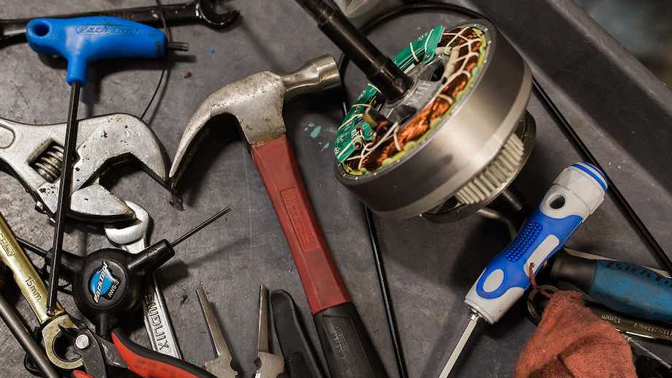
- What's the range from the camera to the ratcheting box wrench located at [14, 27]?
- Roughly 56 centimeters from the viewpoint.
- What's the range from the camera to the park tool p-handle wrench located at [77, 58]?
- Roughly 54 centimeters from the viewpoint.
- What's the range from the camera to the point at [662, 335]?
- Roughly 50 centimeters from the viewpoint.
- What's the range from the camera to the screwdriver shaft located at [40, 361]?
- Roughly 51 centimeters from the viewpoint.
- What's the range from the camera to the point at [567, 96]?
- Roughly 56 centimeters from the viewpoint.
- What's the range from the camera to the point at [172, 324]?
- Roughly 54 centimeters from the viewpoint.
